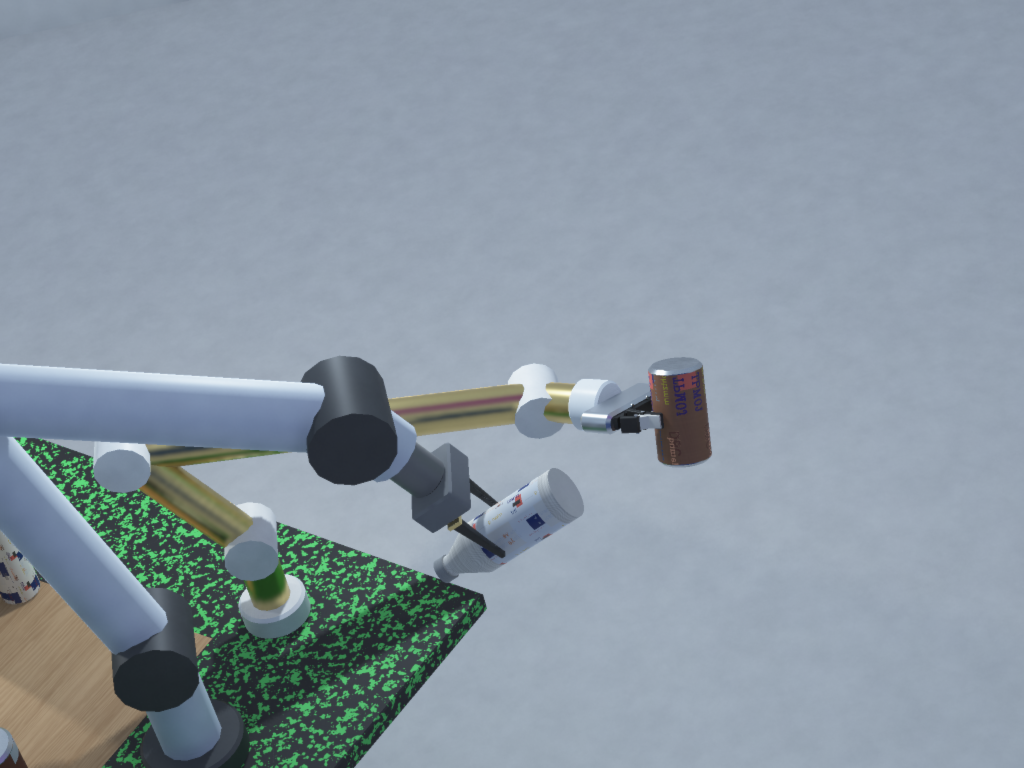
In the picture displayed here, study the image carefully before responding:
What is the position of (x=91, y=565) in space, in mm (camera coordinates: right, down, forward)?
(-452, 195, 2220)

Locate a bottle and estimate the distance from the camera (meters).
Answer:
(515, 525), 2.302 meters

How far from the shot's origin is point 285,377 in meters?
4.20

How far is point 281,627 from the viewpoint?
2577mm

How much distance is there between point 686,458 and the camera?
2.48 m

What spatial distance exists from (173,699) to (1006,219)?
239.1 cm

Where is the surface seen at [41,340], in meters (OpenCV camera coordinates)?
(-1.020, -0.094, 4.474)

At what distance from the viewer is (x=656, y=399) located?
97.54 inches

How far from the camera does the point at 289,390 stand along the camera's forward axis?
2.17 m

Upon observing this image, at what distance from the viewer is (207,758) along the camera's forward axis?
240.6cm

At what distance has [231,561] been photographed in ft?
8.23

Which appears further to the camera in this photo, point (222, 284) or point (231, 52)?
point (231, 52)

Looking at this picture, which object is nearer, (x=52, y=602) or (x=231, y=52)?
(x=52, y=602)

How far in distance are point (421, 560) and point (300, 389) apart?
1565 mm

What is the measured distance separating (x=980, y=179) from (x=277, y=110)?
174.6 cm

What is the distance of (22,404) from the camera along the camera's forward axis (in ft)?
6.81

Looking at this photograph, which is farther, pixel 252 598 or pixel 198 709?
pixel 252 598

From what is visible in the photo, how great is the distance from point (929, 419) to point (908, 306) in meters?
0.34
